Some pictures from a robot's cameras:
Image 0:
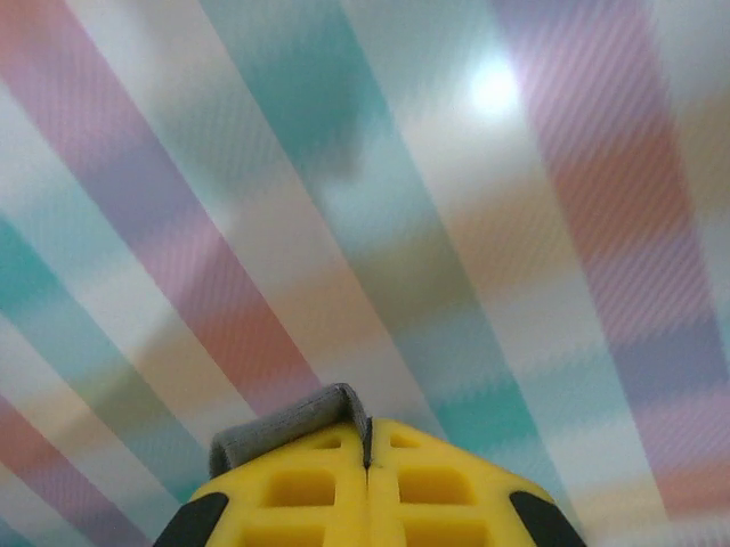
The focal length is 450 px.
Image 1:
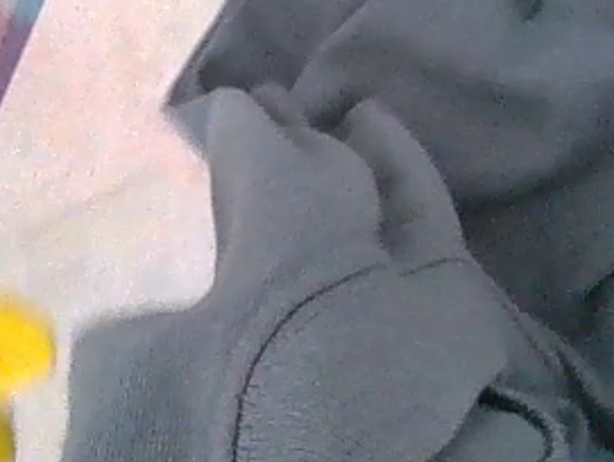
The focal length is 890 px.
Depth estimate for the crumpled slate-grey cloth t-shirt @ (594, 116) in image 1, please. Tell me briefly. Around 0.283 m.
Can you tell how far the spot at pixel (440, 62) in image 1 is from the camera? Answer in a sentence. The depth is 0.307 m.
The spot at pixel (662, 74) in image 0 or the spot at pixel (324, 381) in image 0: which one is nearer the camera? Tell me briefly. Should be the spot at pixel (662, 74) in image 0.
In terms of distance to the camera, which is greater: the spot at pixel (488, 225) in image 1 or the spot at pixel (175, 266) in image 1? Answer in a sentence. I'd go with the spot at pixel (175, 266) in image 1.
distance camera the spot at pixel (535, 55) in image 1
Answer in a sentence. I'd say 0.299 m.
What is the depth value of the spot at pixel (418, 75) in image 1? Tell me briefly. 0.313 m, roughly.
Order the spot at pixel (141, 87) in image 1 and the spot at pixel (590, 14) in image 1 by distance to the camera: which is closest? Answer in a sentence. The spot at pixel (590, 14) in image 1 is closest.
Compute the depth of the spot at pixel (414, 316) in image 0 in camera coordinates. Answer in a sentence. The depth is 0.406 m.
